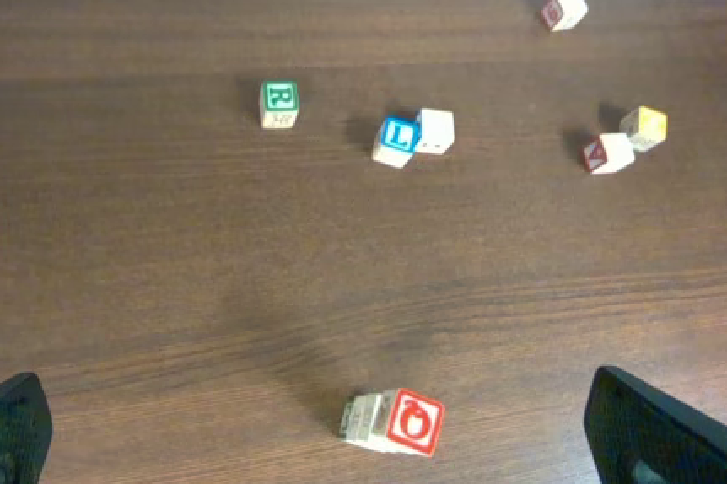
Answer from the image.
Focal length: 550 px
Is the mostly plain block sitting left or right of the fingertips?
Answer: right
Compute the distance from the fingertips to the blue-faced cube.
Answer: 40.9 cm
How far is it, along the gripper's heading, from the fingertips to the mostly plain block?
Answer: 40.7 cm
